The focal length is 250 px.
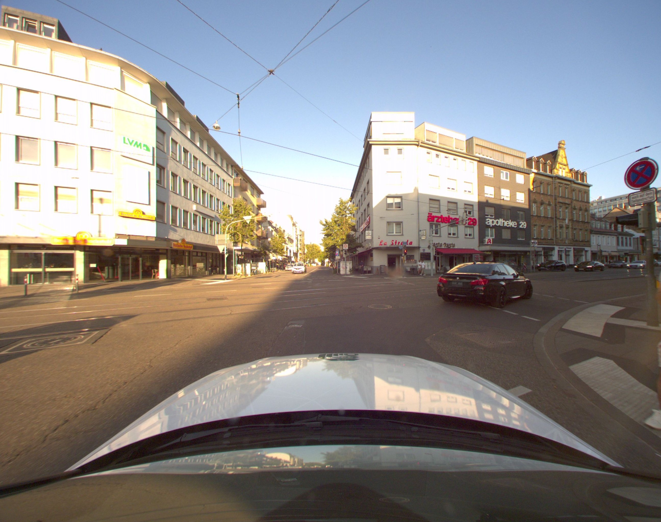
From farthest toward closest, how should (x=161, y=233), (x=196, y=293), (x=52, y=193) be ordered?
(x=161, y=233)
(x=52, y=193)
(x=196, y=293)

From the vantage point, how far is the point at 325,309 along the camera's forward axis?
301 inches

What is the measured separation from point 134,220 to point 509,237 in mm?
46368

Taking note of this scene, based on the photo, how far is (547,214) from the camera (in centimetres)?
4274

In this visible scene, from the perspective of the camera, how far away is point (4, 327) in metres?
5.81

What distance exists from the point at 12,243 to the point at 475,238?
43954 mm

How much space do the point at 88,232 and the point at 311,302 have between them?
18.8m

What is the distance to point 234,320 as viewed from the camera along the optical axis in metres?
6.31

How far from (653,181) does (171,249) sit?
88.9ft

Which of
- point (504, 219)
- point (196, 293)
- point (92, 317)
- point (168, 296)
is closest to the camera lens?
point (92, 317)

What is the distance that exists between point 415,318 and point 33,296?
1881 cm

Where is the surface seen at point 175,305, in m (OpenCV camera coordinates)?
(-5.66, 1.62, 8.75)

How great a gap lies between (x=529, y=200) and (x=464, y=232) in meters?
16.6

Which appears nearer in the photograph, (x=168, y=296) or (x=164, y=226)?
(x=168, y=296)

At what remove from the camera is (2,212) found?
1572 cm

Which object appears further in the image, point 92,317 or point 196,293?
point 196,293

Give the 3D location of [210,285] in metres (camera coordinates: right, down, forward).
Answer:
(-9.37, 1.92, 18.63)

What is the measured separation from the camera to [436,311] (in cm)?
732

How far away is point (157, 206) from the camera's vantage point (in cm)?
2075

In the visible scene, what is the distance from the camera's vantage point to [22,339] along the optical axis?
491 cm

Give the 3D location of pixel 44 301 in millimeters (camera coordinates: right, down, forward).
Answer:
(-12480, 1784, 10615)

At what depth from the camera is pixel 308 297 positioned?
10407 millimetres
